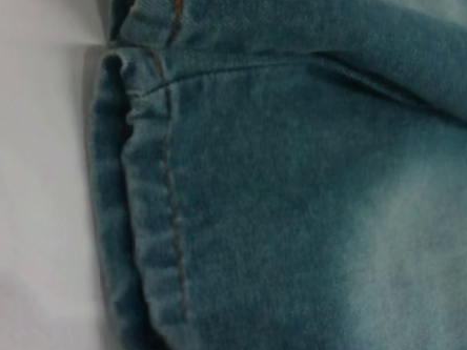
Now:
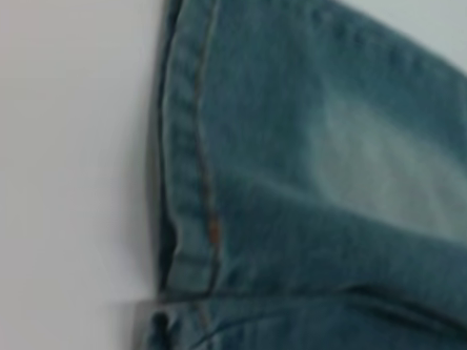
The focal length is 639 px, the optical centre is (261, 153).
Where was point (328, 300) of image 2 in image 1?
[292, 64]
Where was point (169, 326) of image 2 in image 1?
[123, 69]
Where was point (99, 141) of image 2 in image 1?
out of view
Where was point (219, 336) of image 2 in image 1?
[176, 86]
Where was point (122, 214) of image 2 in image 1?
out of view
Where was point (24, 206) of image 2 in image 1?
out of view
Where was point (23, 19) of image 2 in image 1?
out of view
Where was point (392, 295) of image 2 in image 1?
[359, 63]
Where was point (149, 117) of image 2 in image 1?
out of view
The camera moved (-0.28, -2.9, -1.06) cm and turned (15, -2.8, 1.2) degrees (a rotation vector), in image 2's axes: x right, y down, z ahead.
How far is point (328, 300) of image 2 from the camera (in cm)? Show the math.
In image 1: (292, 64)
Lens distortion: small
Corrected for the turn = (292, 64) rotated by (-15, 2.8, -1.2) degrees = (323, 231)
Disparity in y = 231 − 300 = -69 px
Pixels from centre = 231 − 153 = 78 px
Depth = (focal length × move down − pixels from centre × move ahead) ÷ disparity = (639 × (-2.9) − 78 × (-1.06)) ÷ (-69) = (-1853.1 − (-82.68)) ÷ (-69) = -1770.42 ÷ (-69) = 25.7 cm
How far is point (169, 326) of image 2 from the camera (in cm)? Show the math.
In image 1: (123, 69)
Lens distortion: small
Corrected for the turn = (123, 69) rotated by (-15, 2.8, -1.2) degrees = (156, 240)
Disparity in y = 240 − 326 = -86 px
Pixels from centre = 240 − 153 = 87 px
Depth = (focal length × move down − pixels from centre × move ahead) ÷ disparity = (639 × (-2.9) − 87 × (-1.06)) ÷ (-86) = (-1853.1 − (-92.22)) ÷ (-86) = -1760.88 ÷ (-86) = 20.5 cm
